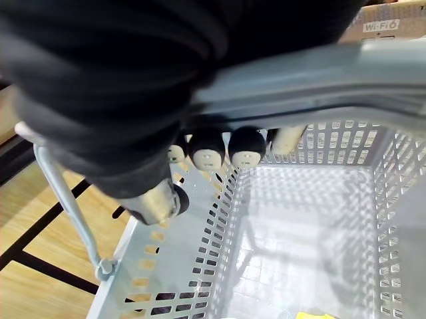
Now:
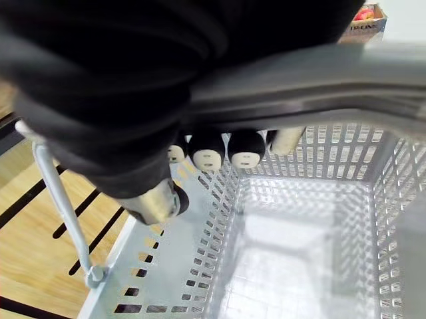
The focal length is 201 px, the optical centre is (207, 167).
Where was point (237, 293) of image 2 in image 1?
[294, 298]
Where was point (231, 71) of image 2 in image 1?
moved
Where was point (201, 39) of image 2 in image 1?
on the gripper
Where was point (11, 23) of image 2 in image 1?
on the gripper
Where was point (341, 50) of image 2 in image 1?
on the gripper
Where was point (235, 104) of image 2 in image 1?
on the gripper
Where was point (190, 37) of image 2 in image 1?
on the gripper
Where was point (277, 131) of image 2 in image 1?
on the gripper
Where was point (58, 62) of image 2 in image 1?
on the gripper
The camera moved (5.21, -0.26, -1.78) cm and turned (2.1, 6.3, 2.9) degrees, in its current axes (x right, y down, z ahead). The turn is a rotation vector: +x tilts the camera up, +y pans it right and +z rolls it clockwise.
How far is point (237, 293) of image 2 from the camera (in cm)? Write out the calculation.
Same point in image 1: (294, 298)
Lens distortion: small
With the camera's turn undone = (294, 298) rotated by (-2.1, -6.3, -2.9) degrees = (277, 299)
Disparity in x = 277 − 237 = 40 px
Pixels from centre = 277 − 207 = 70 px
Depth = (focal length × move right − pixels from centre × move ahead) ÷ disparity = (201 × 5.21 − 70 × (-1.78)) ÷ 40 = (1047.21 − (-124.6)) ÷ 40 = 1171.81 ÷ 40 = 29.3 cm
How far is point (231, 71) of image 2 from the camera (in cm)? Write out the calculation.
Same point in image 1: it moved, so can't triangulate
Estimated depth ≈ 6.6 cm
